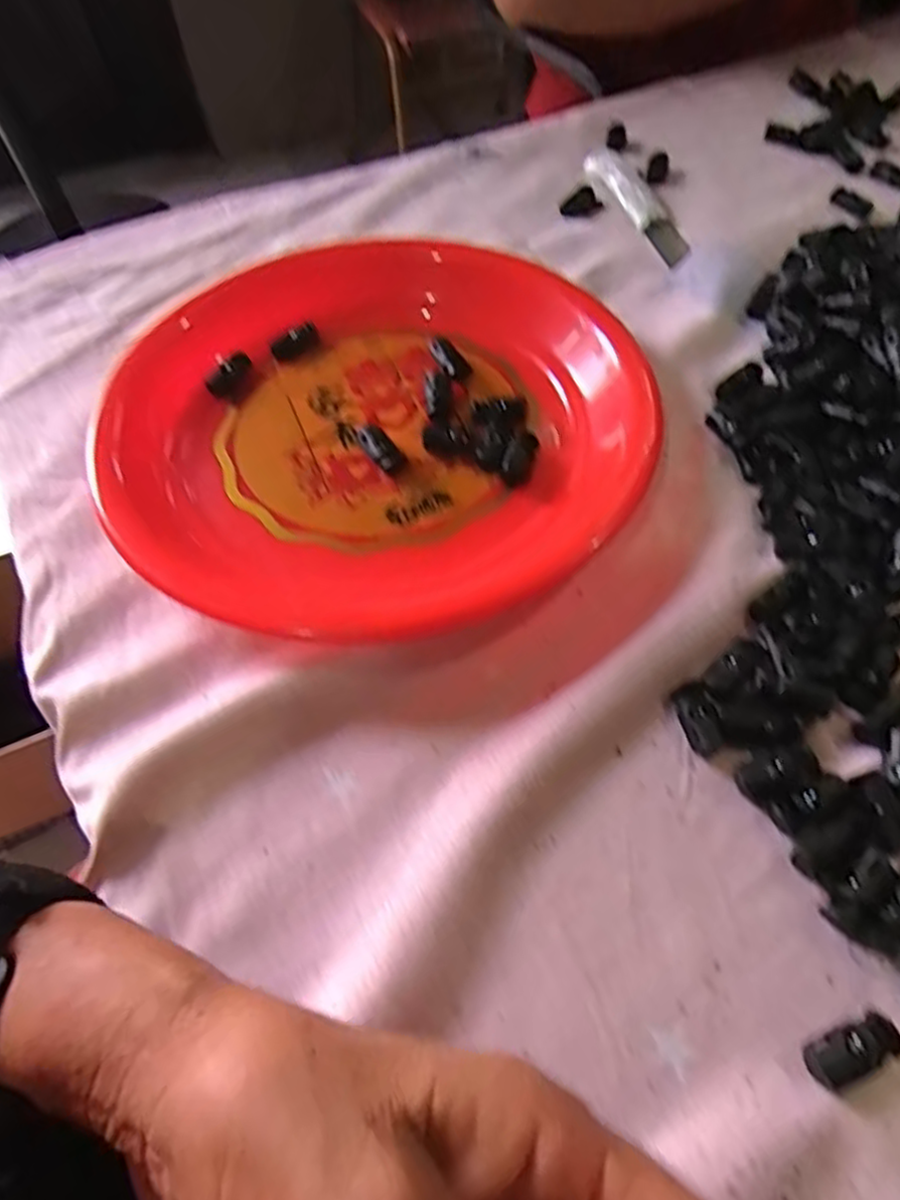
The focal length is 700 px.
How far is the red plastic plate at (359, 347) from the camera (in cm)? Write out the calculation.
Edge pixels: (90, 439), (663, 439)
Actual size across the line of sight ≈ 27.9 cm
Apparent size = 663 - 90 = 573 px
Depth = focal length × actual size / apparent size = 700 × 27.9 / 573 = 34.1 cm
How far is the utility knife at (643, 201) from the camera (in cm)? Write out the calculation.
Edge pixels: (590, 154), (688, 255)
Actual size across the line of sight ≈ 9.0 cm
Apparent size = √((688 - 590)² + (255 - 154)²) = 141 px
Depth = focal length × actual size / apparent size = 700 × 9.0 / 141 = 44.7 cm
